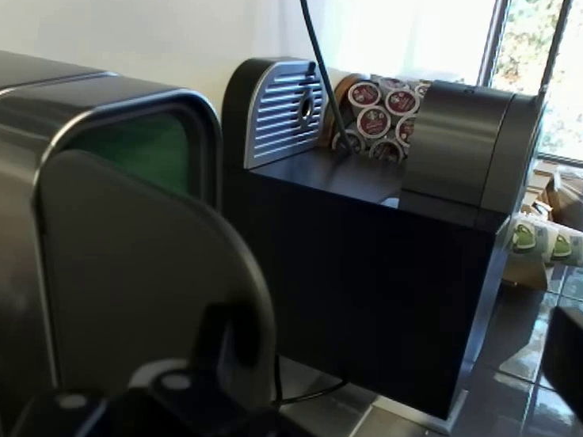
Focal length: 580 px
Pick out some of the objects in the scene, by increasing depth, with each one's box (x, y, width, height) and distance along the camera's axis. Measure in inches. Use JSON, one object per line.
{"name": "black coffee machine", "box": [222, 59, 322, 372], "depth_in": 25.5}
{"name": "coffee pod", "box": [394, 116, 22, 32], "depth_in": 32.6}
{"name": "coffee pod", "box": [384, 89, 35, 29], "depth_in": 33.2}
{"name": "coffee pod", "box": [370, 139, 34, 24], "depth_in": 33.2}
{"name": "coffee pod", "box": [356, 106, 35, 33], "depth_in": 33.4}
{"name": "coffee pod", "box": [347, 81, 34, 27], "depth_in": 34.3}

